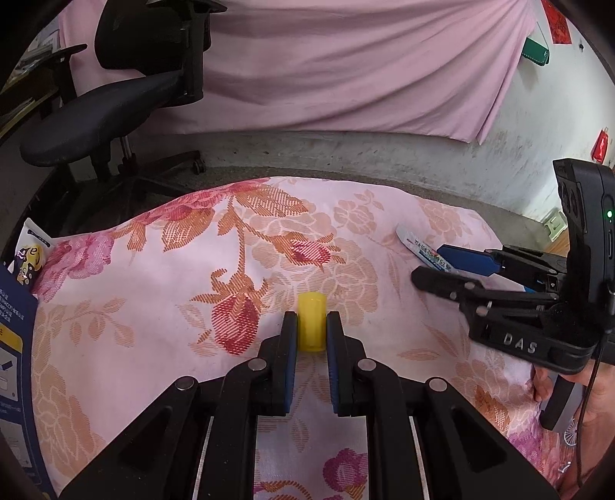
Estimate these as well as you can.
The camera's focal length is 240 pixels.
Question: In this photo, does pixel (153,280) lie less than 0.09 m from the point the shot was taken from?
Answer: no

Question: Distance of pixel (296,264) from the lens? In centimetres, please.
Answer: approx. 14.1 cm

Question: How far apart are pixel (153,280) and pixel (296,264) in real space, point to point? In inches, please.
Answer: approx. 3.4 in

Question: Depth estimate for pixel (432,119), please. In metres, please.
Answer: approx. 0.776 m

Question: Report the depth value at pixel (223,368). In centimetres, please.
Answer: approx. 9.2 cm

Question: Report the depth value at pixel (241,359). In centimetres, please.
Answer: approx. 9.8 cm

